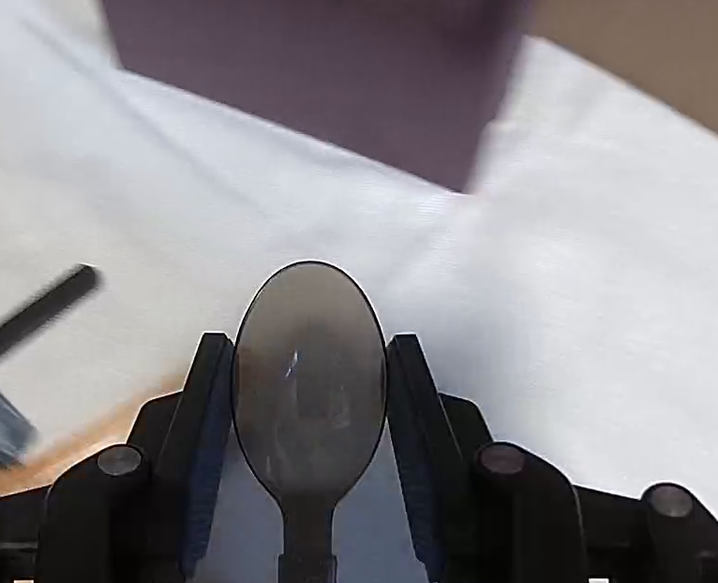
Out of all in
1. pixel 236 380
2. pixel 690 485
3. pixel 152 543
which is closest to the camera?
pixel 152 543

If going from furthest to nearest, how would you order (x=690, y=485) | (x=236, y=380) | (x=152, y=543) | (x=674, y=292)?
(x=674, y=292) > (x=690, y=485) > (x=236, y=380) > (x=152, y=543)

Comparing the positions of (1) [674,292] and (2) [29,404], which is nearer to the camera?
(2) [29,404]

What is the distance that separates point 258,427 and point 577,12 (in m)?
0.260

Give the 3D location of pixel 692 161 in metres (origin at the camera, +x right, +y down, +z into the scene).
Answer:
(0.158, -0.054, 0.234)

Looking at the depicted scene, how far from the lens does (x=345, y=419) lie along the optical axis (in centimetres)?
11.1

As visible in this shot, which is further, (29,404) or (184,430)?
(29,404)

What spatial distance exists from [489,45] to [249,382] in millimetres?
117

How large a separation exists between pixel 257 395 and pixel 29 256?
133 mm

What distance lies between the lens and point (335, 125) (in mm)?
216

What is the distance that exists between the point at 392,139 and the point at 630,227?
10.2cm

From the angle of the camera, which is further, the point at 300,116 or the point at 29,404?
the point at 300,116

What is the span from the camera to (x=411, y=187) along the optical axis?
0.713 feet

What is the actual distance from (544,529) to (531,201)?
0.166 metres

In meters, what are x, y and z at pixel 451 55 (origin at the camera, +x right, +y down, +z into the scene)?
(0.030, -0.072, 0.167)

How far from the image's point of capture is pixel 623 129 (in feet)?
0.795

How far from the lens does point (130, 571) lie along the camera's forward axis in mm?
69

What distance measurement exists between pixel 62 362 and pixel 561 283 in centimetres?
17.3

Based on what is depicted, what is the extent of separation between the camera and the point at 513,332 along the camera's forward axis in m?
0.188

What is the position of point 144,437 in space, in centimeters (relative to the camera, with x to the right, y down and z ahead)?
(-3.5, 2.6, 9.1)

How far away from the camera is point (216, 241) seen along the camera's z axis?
0.200 m

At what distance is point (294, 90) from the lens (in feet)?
0.687

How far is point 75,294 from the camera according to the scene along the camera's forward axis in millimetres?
185
